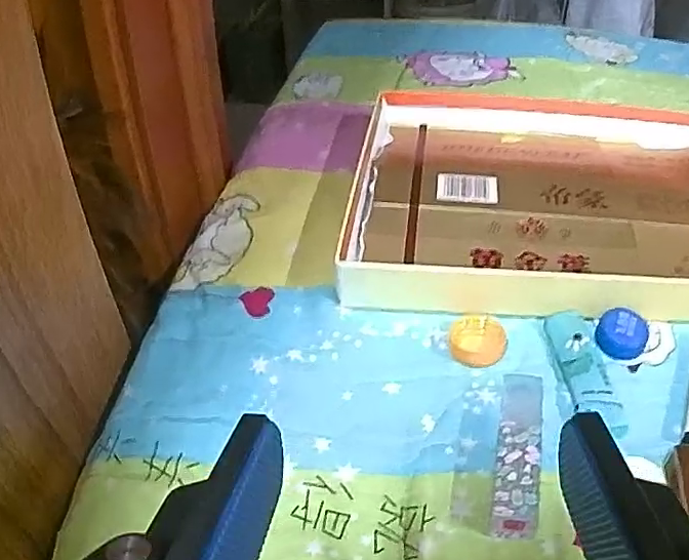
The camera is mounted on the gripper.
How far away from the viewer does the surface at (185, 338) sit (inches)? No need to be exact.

14 in

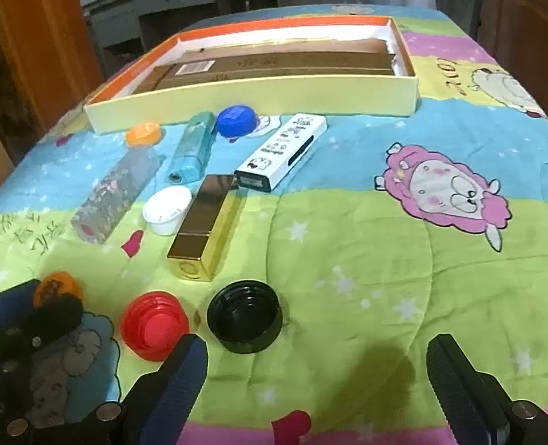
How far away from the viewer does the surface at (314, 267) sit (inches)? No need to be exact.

6 in

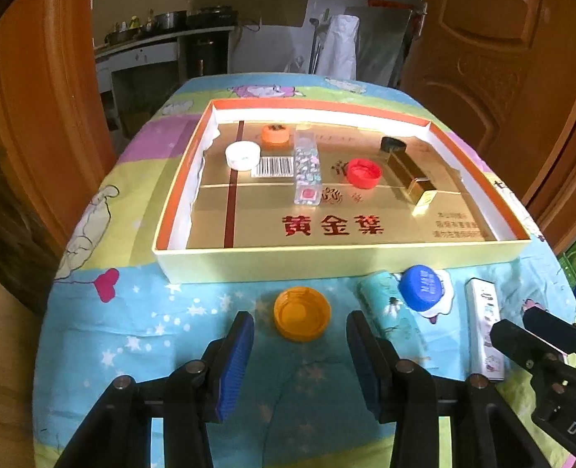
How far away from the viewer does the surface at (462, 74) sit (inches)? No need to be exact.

23 in

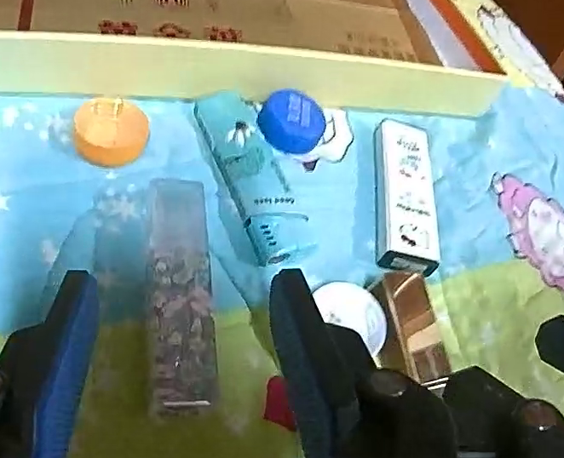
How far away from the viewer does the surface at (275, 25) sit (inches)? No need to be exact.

11 in

